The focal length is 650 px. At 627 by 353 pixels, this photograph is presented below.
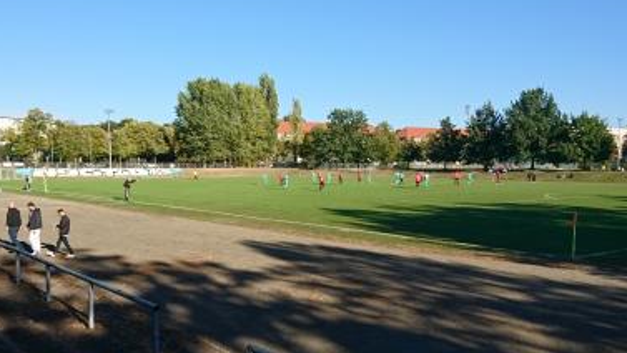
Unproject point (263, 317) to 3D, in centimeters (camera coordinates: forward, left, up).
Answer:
(1194, 93, -261)

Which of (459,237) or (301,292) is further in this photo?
(459,237)

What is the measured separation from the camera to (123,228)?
26.7m

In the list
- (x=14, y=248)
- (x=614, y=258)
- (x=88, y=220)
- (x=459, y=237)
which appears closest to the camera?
(x=14, y=248)

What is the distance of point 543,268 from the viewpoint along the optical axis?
1824cm

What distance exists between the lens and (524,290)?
14.9m

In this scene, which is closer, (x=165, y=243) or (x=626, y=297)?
(x=626, y=297)

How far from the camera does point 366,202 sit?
43117mm

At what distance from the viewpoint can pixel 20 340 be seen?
31.5ft

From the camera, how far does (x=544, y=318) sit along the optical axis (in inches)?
482

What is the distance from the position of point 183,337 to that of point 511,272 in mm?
10235

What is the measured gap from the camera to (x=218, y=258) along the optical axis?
18.8 meters

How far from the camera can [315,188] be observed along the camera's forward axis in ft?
198

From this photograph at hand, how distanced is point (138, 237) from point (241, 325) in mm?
13691

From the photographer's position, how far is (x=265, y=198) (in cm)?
4607

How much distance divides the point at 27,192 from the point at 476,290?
151 feet

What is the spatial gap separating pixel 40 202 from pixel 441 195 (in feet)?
95.9

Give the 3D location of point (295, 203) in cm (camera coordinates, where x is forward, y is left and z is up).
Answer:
(4118, 118, -175)

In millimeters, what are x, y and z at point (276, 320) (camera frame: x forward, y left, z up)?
(11708, 669, -2617)

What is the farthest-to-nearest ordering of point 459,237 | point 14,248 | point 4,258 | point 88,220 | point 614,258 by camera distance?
point 88,220, point 459,237, point 614,258, point 4,258, point 14,248

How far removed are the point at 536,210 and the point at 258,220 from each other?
17.0 meters

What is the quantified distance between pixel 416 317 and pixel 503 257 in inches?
360
